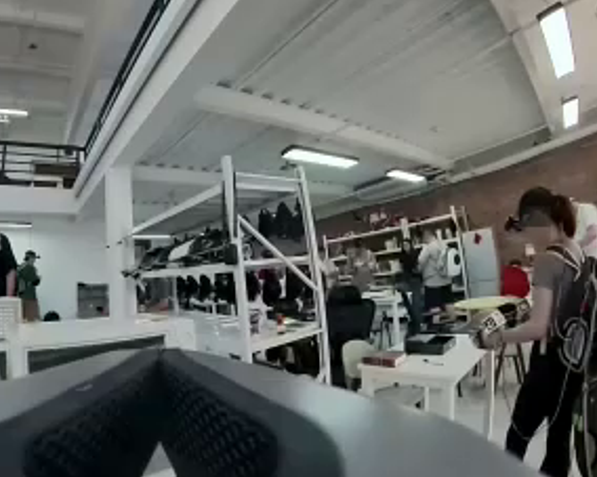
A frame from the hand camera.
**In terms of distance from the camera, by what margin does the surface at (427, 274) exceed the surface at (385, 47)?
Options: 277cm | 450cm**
277cm

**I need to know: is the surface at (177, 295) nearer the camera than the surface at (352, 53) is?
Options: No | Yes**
No

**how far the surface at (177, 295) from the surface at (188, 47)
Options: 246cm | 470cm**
246cm

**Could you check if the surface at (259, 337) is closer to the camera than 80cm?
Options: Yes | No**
No

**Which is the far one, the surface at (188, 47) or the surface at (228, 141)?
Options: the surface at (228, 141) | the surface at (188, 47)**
the surface at (228, 141)

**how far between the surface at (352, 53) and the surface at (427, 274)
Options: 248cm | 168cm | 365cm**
365cm

